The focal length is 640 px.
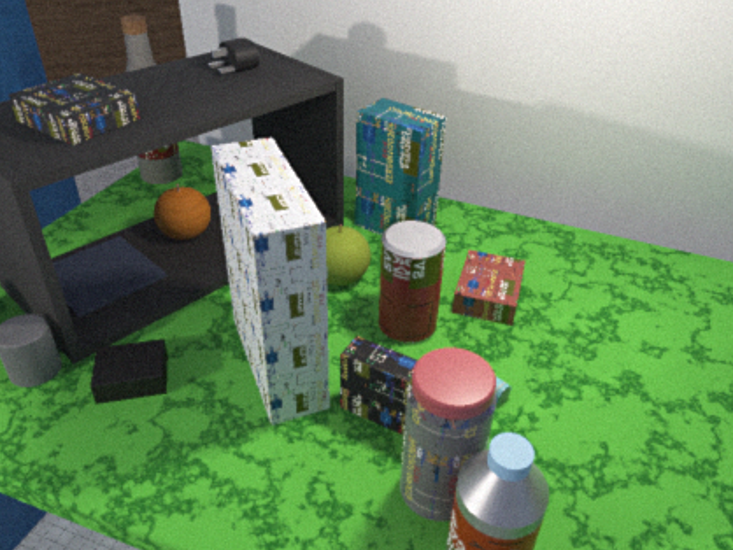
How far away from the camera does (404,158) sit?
0.780 meters

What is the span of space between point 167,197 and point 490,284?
1.332 feet

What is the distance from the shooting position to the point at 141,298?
737 mm

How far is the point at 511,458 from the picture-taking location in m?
0.424

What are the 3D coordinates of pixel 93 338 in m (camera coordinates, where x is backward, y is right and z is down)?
(-0.684, -0.282, 0.066)

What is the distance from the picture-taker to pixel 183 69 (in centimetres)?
76.9

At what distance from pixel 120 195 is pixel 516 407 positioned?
63.8cm

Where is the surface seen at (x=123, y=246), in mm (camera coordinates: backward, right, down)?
(-808, -298, -36)

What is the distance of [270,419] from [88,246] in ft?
1.224

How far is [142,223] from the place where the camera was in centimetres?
86.0

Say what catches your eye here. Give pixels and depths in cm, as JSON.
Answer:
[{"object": "charger", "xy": [235, 56], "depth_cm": 74.3}, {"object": "box", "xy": [74, 107], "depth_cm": 60.1}]

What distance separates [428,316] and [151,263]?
342 millimetres

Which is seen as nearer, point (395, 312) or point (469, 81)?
point (395, 312)

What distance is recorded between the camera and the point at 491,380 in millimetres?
466

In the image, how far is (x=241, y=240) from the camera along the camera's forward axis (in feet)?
1.775

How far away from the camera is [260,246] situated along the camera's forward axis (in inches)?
19.19
